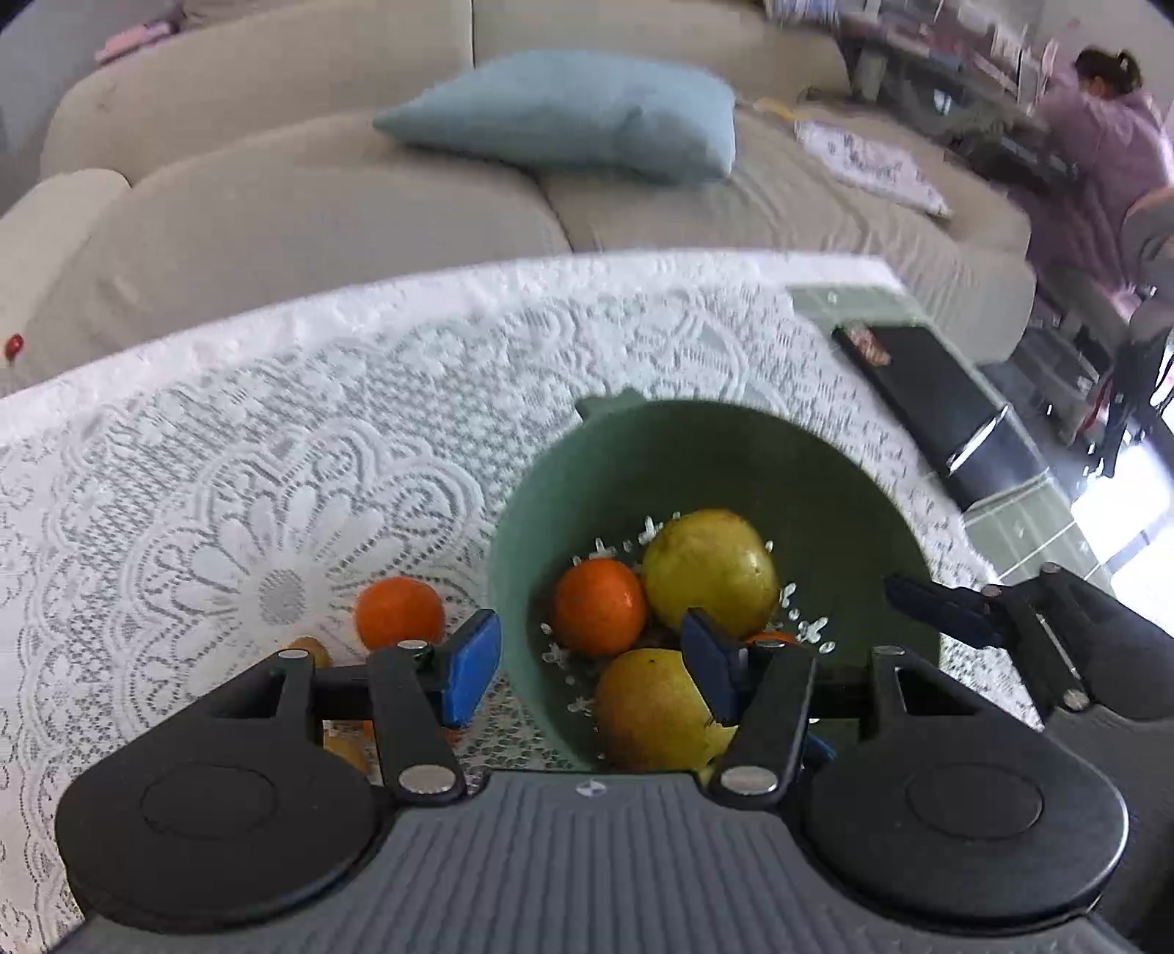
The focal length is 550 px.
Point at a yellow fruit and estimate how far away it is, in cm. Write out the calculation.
Position in the image: (706, 561)
Opposite edges: (643, 573), (775, 573)
Size in pixels = 775 - 643 = 132 px
Real size ≈ 6.2 cm
Depth = focal length * real size / size in pixels = 550 * 6.2 / 132 = 25.8 cm
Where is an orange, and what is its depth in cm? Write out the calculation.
Position in the image: (601, 610)
Opposite edges: (599, 558), (599, 655)
Size in pixels = 655 - 558 = 97 px
Real size ≈ 4.5 cm
Depth = focal length * real size / size in pixels = 550 * 4.5 / 97 = 25.5 cm
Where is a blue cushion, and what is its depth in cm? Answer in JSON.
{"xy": [540, 107], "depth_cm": 53.5}
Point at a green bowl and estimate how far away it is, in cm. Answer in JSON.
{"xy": [642, 459], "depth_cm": 26.8}
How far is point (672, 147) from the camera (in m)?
0.539
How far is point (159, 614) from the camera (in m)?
0.241
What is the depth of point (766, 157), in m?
0.714
